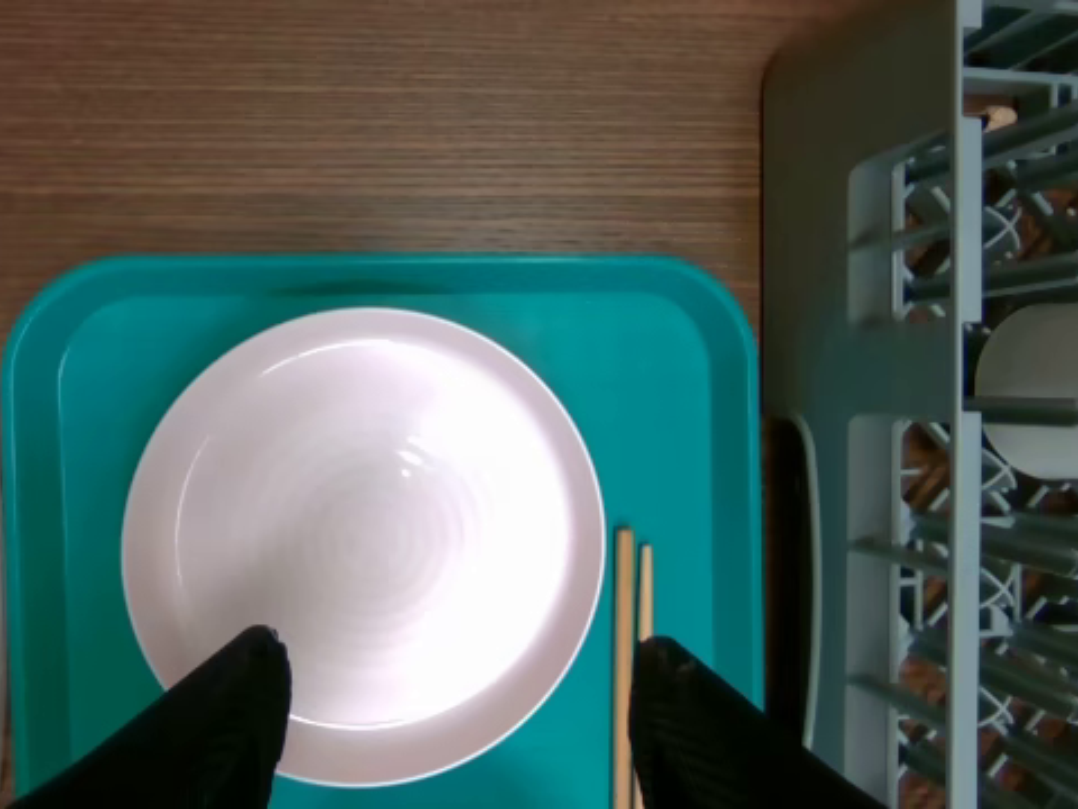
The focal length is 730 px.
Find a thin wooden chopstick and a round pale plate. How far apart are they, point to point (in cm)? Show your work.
Thin wooden chopstick: at (647, 549), depth ≈ 31.7 cm
Round pale plate: at (362, 506), depth ≈ 29.7 cm
Offset across the image ≈ 12.3 cm
Depth offset = 31.7 − 29.7 = 2.0 cm
Straight-line distance = √(offset across the image² + depth offset²) = √(12.3² + 2.0²) = 12.5 cm
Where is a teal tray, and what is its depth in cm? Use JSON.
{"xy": [627, 329], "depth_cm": 31.7}
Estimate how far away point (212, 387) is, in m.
0.274
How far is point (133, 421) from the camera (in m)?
0.287
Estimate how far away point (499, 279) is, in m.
0.302
